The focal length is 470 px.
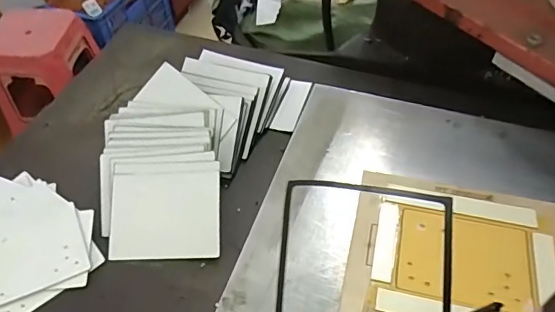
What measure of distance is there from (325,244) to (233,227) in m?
0.098

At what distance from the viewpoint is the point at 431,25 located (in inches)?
26.07

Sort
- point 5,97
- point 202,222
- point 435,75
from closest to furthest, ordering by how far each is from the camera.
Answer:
point 202,222 → point 435,75 → point 5,97

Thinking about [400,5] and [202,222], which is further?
[400,5]

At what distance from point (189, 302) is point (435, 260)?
0.709 ft

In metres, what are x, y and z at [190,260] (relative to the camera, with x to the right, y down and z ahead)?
(-0.082, 0.099, 0.441)

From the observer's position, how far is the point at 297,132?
1.649ft

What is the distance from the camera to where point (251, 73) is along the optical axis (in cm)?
54.0

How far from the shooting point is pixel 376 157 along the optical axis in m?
0.481

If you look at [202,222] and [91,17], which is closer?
[202,222]

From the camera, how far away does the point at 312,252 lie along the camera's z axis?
41.0 centimetres

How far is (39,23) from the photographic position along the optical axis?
1.676m

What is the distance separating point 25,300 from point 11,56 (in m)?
1.448

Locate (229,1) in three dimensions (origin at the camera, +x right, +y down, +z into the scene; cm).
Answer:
(-12.6, -40.6, 123.0)

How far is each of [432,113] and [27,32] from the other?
1.564 metres

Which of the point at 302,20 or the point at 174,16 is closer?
the point at 302,20

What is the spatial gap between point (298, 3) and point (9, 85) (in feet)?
3.721

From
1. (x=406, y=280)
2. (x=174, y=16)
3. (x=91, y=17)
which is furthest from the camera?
(x=174, y=16)

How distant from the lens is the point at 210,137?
18.99 inches

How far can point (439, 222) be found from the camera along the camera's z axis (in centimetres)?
39.3

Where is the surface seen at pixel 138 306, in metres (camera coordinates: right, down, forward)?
(-0.125, 0.135, 0.419)

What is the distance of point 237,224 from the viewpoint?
466 mm

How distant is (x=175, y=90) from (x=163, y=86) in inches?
0.63
